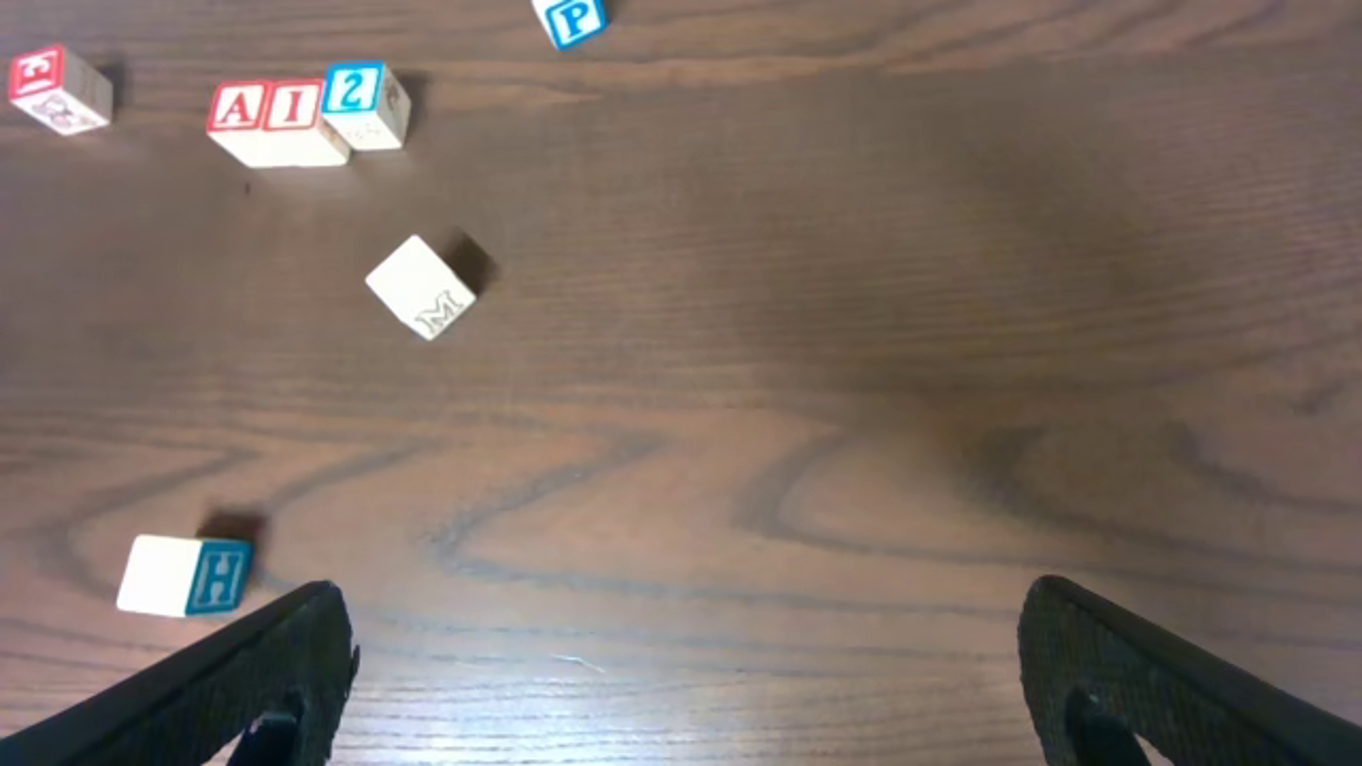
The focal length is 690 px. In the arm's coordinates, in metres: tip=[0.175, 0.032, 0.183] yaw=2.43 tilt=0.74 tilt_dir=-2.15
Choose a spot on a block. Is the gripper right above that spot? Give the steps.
Block: pixel (237, 111)
Going straight down, the gripper lands at: (732, 609)
Offset right in the picture ≈ -0.240 m
Offset up in the picture ≈ 0.231 m
Picture right, in the arm's axes = (cos(yaw), sin(yaw)) = (cos(2.43), sin(2.43)) = (-0.757, 0.653)
Picture up, in the arm's axes = (-sin(yaw), cos(yaw)) = (-0.653, -0.757)
Move = offset right · picture right + offset up · picture up = -0.240 · (-0.757, 0.653) + 0.231 · (-0.653, -0.757) = (0.031, -0.332) m
New position = tip + move = (0.175, 0.032) + (0.031, -0.332) = (0.206, -0.300) m
Distance to move = √(0.031² + (-0.332)²) = 0.333 m
Lined up (within 0.02 m)? 0.333 ≥ 0.02, so no
